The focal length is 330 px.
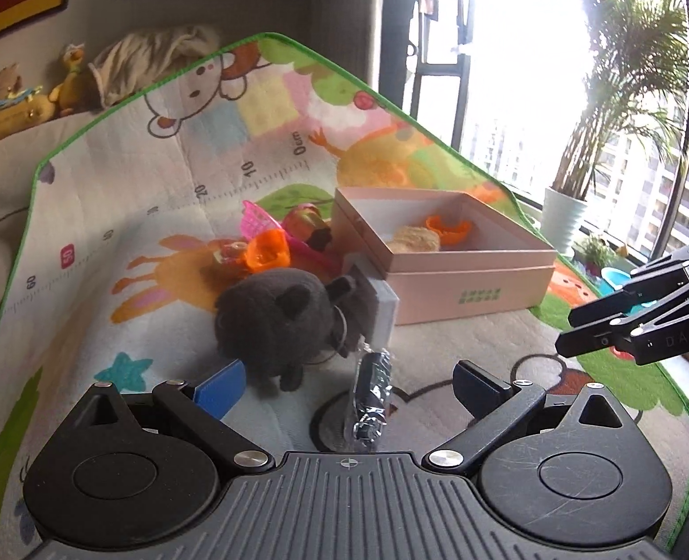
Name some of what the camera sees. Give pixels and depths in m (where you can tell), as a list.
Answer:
- crinkly silver wrapper [371, 397]
- small white block [375, 307]: 0.226 m
- pink basket [258, 218]: 0.340 m
- grey plush toy [276, 317]: 0.188 m
- pink box [471, 280]: 0.277 m
- orange cup [267, 253]

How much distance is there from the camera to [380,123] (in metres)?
0.585

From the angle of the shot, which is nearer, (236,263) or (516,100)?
(236,263)

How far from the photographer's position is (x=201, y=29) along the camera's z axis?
0.766 m

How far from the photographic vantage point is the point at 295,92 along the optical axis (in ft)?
1.787

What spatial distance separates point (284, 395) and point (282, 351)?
1.51 inches

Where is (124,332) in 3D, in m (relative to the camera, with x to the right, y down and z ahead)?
(-0.178, 0.042, 0.223)

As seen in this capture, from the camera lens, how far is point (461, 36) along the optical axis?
2.228 m

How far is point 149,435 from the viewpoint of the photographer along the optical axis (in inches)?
2.41

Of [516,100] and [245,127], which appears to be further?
[516,100]

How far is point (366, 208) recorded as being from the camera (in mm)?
428

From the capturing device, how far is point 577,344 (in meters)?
0.159

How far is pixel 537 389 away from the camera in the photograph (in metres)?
0.085

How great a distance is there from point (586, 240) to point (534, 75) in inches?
55.45

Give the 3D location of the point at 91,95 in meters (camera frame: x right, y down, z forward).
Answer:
(-0.865, -0.632, 0.749)

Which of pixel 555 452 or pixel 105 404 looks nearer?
pixel 555 452

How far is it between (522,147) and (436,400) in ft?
8.938

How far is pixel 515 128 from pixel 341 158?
7.929 ft
